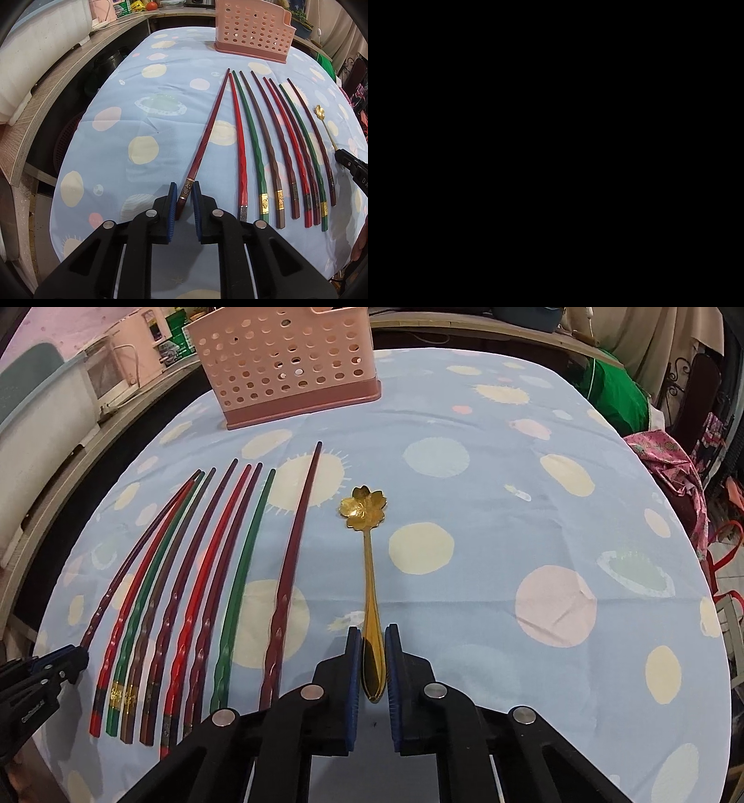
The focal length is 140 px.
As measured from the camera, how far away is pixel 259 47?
217 millimetres

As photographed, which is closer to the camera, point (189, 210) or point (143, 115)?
point (189, 210)

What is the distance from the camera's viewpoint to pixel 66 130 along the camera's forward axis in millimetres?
420

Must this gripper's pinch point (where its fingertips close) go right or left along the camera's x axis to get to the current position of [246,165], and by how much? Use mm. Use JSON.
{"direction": "right", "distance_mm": 64}

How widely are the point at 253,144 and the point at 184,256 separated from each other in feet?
0.436

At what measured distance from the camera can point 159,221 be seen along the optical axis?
0.230 feet

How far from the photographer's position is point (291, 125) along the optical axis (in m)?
0.155

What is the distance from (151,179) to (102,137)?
90 millimetres

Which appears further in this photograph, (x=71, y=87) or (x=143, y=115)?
(x=71, y=87)

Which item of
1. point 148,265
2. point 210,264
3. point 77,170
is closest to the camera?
point 148,265

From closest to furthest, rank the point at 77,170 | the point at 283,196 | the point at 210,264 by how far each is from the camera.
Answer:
the point at 210,264, the point at 283,196, the point at 77,170

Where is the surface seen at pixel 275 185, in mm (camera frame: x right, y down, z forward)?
(94, 37, 120)

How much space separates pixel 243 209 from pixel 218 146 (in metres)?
0.070

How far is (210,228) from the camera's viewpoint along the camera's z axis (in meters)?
0.068

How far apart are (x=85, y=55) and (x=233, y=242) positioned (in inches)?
13.17

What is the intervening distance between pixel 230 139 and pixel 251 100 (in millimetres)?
78

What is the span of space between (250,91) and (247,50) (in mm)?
146

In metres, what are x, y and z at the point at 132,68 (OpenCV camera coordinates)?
(-0.102, -0.160, 0.233)

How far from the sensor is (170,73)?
0.211 meters

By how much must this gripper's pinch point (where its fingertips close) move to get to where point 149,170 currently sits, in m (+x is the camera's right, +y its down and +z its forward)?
(-0.035, -0.014, 0.008)

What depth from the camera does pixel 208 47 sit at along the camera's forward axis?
262 millimetres

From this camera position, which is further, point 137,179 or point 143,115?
point 143,115

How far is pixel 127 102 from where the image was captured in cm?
18.5

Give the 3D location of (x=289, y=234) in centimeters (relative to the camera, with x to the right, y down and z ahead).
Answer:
(10.9, 8.8, 9.5)

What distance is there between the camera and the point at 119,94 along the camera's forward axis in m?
0.197

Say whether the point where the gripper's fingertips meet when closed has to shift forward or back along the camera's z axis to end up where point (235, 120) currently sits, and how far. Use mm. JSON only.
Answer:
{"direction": "forward", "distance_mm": 30}

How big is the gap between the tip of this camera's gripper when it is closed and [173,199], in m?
0.035
